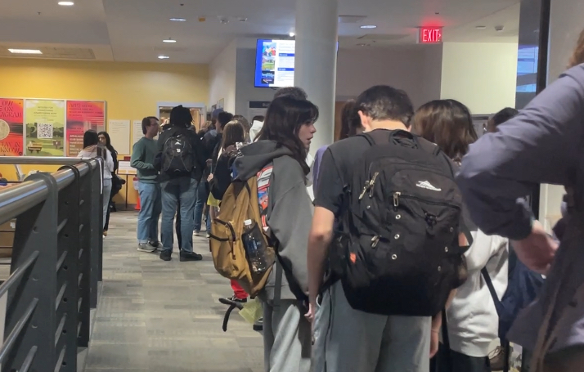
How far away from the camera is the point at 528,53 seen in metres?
8.29

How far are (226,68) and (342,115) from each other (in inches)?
378

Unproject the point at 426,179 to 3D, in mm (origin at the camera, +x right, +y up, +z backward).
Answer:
(375, 18, -2124)

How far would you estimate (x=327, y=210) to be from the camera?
2306 millimetres

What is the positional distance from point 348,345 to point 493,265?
632mm

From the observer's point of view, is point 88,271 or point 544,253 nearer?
point 544,253

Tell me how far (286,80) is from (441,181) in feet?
31.8

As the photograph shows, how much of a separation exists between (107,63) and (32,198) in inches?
600

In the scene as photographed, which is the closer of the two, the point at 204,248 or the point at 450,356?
the point at 450,356

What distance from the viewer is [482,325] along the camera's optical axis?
249cm

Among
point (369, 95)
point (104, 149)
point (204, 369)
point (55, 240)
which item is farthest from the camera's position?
point (104, 149)

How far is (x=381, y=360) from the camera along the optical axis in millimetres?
2333

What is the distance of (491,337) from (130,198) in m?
13.7

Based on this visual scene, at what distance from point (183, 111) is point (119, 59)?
8459mm

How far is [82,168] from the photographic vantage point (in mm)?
3807

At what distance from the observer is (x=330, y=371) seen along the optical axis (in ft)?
7.58

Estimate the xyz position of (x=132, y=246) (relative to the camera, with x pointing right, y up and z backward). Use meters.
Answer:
(-1.94, -0.73, -9.08)

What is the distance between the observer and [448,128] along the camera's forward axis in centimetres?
271

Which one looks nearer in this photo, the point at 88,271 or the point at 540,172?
the point at 540,172

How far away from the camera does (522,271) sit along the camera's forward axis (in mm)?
2388

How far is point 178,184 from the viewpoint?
310 inches

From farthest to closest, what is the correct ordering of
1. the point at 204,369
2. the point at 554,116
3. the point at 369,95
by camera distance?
the point at 204,369 → the point at 369,95 → the point at 554,116

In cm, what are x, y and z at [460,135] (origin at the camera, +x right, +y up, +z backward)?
(60, 18, -271)
